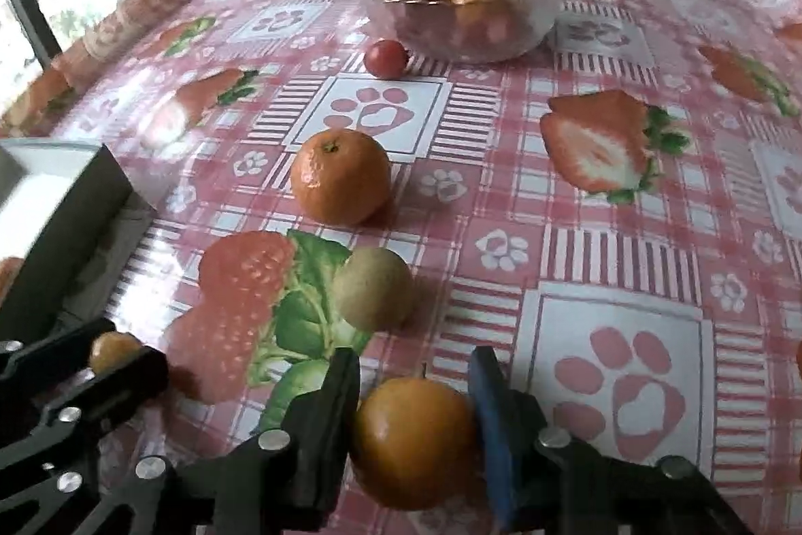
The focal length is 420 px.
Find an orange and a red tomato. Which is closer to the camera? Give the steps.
Orange: at (340, 175), depth ≈ 14.6 cm
Red tomato: at (386, 58), depth ≈ 21.3 cm
Compare the depths: 14.6 < 21.3
Answer: orange
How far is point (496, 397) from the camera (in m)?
0.092
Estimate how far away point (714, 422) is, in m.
0.106
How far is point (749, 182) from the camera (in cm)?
16.0
